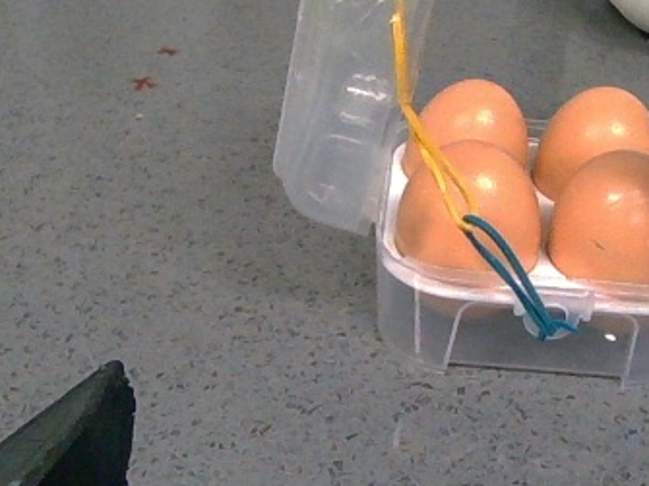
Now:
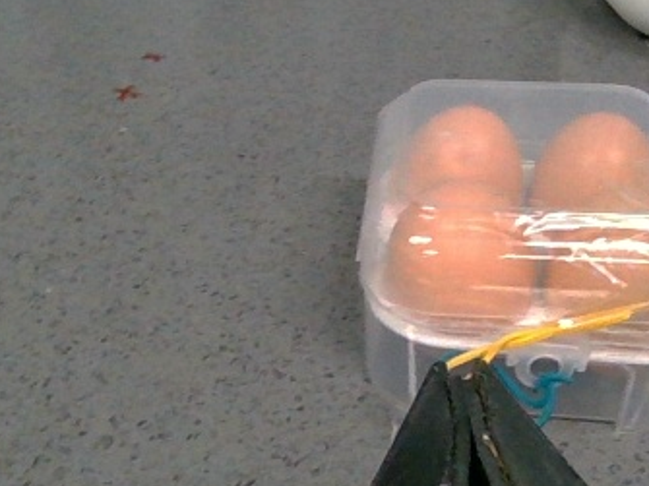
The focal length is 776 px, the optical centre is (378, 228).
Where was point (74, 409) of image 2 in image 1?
[95, 362]
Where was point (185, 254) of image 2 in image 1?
[201, 226]
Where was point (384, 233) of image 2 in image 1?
[395, 193]
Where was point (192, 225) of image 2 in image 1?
[208, 200]
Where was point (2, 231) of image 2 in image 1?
[25, 204]
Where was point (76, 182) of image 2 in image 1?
[95, 162]
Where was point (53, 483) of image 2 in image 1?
hidden
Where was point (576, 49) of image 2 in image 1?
[580, 46]
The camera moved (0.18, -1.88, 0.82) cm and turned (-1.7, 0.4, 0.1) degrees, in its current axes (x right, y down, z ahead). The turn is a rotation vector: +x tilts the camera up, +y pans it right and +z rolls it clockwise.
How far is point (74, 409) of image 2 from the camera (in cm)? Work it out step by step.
Match in image 1: (95, 362)
Lens distortion: small
Corrected for the turn = (95, 362) rotated by (1.7, -0.4, -0.1) degrees = (90, 339)
Disparity in y = 339 − 409 = -70 px
Pixels from centre = 339 − 228 = 111 px
Depth = (focal length × move down − pixels from centre × move ahead) / disparity = (776 × (-1.88) − 111 × 0.82) / (-70) = (-1458.88 − 91.02) / (-70) = -1549.9 / (-70) = 22.1 cm
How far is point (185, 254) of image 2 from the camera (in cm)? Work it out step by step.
Match in image 1: (201, 226)
Lens distortion: small
Corrected for the turn = (201, 226) rotated by (1.7, -0.4, -0.1) degrees = (195, 203)
Disparity in y = 203 − 254 = -51 px
Pixels from centre = 203 − 228 = -25 px
Depth = (focal length × move down − pixels from centre × move ahead) / disparity = (776 × (-1.88) − (-25) × 0.82) / (-51) = (-1458.88 − (-20.5)) / (-51) = -1438.38 / (-51) = 28.2 cm
